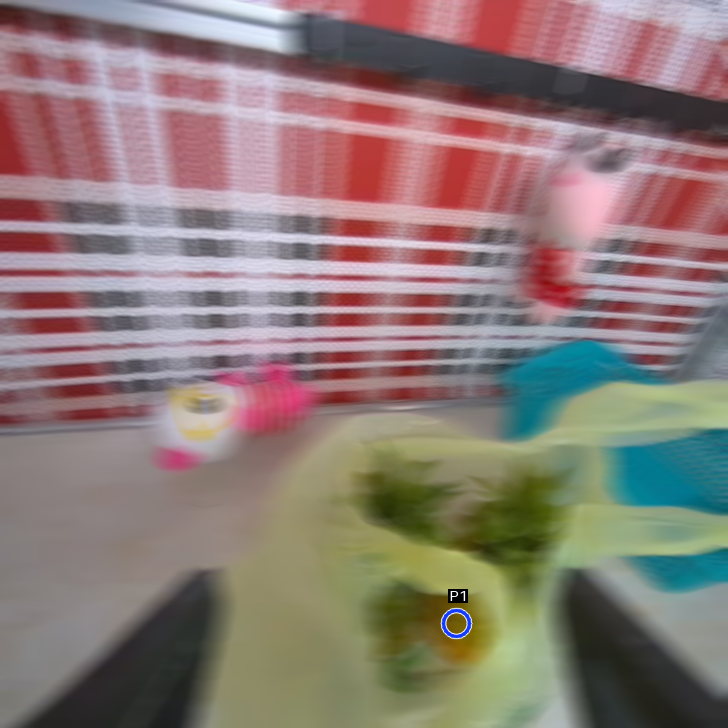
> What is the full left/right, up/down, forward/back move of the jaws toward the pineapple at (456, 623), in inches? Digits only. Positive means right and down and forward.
[2.5, 11.1, 6.7]
